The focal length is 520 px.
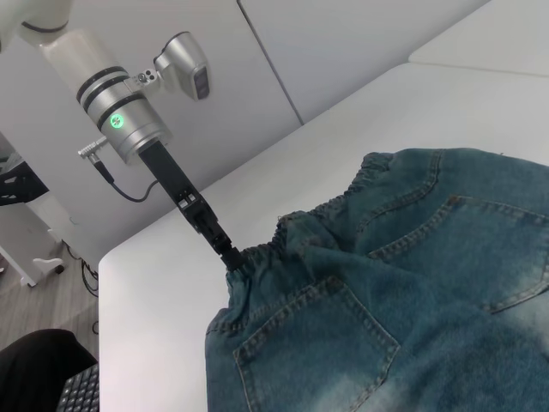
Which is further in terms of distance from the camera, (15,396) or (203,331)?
(15,396)

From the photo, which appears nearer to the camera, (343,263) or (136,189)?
(343,263)

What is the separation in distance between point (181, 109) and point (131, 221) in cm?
20.3

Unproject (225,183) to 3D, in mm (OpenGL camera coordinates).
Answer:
(-88, 38, -825)

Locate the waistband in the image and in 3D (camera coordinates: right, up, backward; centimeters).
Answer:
[283, 236], at (0.3, -2.9, -51.2)

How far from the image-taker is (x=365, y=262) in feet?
1.349

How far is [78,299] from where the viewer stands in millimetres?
2466

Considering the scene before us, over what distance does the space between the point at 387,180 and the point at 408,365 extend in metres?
0.223

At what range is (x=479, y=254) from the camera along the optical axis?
1.282ft

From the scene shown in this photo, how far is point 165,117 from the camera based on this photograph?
0.794 metres

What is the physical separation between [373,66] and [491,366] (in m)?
0.656

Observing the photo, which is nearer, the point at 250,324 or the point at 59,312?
the point at 250,324

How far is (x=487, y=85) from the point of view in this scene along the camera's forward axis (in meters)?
0.641

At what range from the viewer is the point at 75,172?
0.791 m

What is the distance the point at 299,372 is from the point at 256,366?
1.54 inches

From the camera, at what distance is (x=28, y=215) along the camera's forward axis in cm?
320.3

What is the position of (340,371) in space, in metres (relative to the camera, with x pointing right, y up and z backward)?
(0.041, -0.110, -0.350)

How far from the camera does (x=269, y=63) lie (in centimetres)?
80.9
